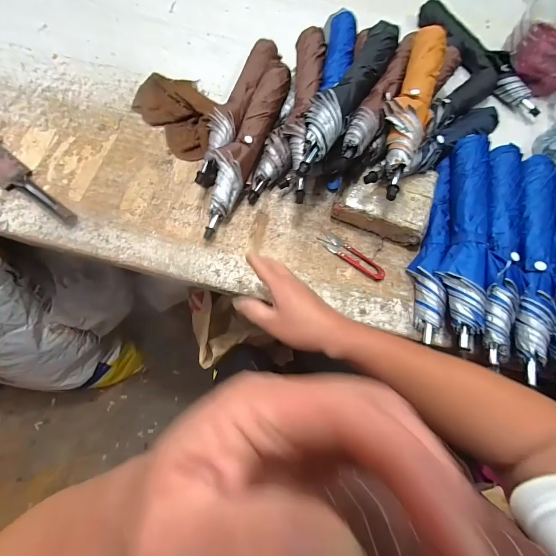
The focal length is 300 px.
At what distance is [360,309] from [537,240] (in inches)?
10.24

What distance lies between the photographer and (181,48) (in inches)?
24.70

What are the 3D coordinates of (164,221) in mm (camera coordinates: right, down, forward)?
(-181, -91, 478)

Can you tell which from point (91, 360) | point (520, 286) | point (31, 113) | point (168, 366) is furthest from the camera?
point (168, 366)

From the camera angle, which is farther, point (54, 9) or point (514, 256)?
point (54, 9)

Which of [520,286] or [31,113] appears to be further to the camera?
[31,113]

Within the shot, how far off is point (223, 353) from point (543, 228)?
1.920 feet

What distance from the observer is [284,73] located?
0.528 m

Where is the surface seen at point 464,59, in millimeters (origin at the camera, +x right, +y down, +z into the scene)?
(394, -463, 634)

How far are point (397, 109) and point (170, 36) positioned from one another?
0.536 metres

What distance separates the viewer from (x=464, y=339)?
15.39 inches

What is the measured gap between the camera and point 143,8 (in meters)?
0.670

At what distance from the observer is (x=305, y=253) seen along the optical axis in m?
0.471

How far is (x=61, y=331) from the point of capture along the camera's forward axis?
0.791 m

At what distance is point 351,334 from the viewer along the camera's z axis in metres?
0.281

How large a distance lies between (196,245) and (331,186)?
24.8 cm

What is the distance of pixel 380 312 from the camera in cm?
44.5

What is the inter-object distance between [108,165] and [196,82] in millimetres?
243

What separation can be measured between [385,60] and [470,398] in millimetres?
504

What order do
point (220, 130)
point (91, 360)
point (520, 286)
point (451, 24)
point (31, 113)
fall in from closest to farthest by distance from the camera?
point (520, 286), point (220, 130), point (31, 113), point (451, 24), point (91, 360)

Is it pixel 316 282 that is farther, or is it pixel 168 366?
pixel 168 366

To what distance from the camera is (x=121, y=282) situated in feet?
2.776

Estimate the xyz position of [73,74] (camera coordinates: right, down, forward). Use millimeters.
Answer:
(-399, -396, 584)
